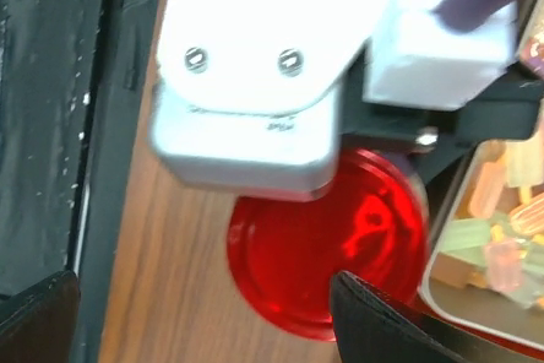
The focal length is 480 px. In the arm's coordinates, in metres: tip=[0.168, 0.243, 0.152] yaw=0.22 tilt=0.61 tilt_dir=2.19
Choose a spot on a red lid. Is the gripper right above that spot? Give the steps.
Red lid: pixel (319, 254)
Where the gripper would land: (269, 179)
Offset right in the picture ≈ 0.035 m
Offset up in the picture ≈ 0.010 m (measured in the arm's xy plane; from this camera angle, the point appears below the landing spot)
Picture right, in the arm's axes = (cos(yaw), sin(yaw)) = (cos(0.22), sin(0.22)) = (0.976, 0.218)
Picture up, in the arm's axes = (-sin(yaw), cos(yaw)) = (-0.218, 0.976)
Move = offset right · picture right + offset up · picture up = 0.035 · (0.976, 0.218) + 0.010 · (-0.218, 0.976) = (0.032, 0.017) m
Target = tip + move = (0.168, 0.243) + (0.032, 0.017) = (0.200, 0.260) m
Distance to move = √(0.032² + 0.017²) = 0.036 m
Lined up (within 0.02 m)? 0.036 ≥ 0.02, so no
